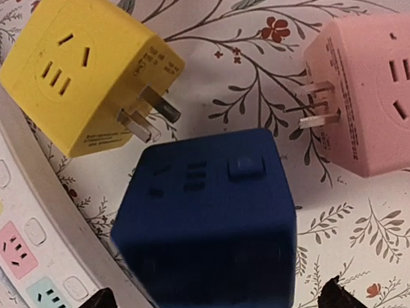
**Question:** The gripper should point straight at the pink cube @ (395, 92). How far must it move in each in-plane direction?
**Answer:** right 0.062 metres, up 0.075 metres

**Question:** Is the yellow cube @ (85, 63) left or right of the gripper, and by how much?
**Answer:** left 0.049 metres

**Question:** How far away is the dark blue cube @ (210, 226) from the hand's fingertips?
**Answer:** 0.037 metres

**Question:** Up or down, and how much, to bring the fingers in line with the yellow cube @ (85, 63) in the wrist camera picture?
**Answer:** up 0.082 metres

